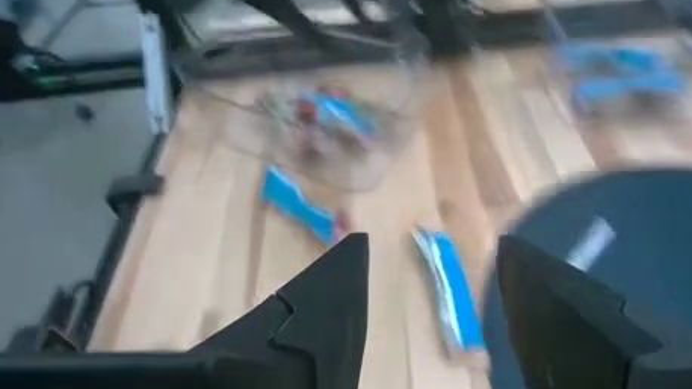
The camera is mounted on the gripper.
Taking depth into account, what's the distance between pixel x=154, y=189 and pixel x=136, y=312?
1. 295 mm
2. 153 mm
2
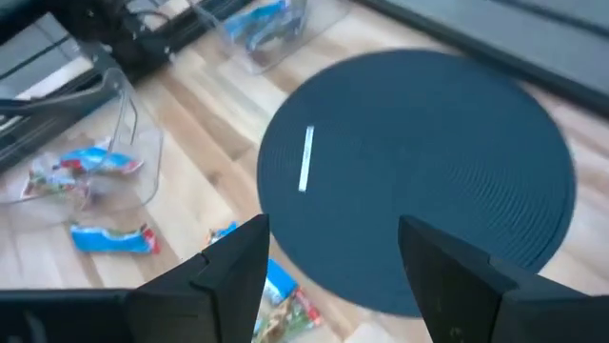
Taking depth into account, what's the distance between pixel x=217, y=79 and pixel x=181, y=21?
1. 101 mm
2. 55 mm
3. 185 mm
3
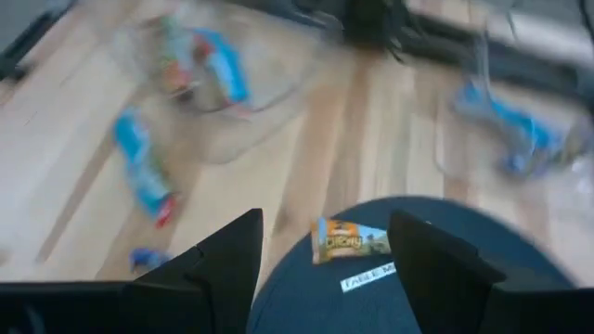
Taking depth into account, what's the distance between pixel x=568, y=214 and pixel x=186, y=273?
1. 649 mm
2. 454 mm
2
